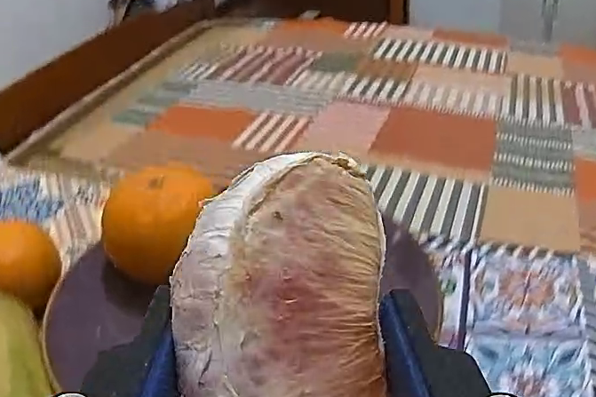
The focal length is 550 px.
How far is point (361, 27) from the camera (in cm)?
129.8
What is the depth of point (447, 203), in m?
0.67
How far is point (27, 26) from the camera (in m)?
1.59
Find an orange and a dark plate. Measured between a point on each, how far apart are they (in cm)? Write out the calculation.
Orange: pixel (150, 212), depth ≈ 26.5 cm
Dark plate: pixel (96, 309), depth ≈ 27.1 cm
Gap in the image plane ≈ 6.1 cm
Depth gap = 27.1 − 26.5 = 0.6 cm
Straight-line distance = √(gap in the image plane² + depth gap²) = √(6.1² + 0.6²) = 6.1 cm
